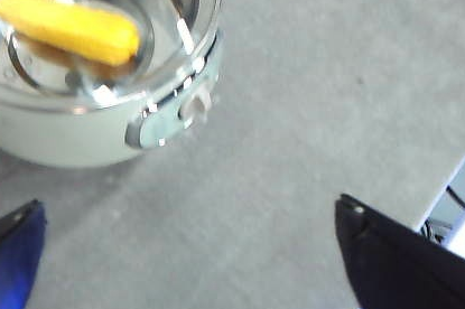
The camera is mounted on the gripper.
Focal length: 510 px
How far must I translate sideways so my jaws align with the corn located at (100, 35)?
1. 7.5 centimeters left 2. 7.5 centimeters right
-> 1
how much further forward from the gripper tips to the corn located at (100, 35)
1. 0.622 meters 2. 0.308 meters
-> 2
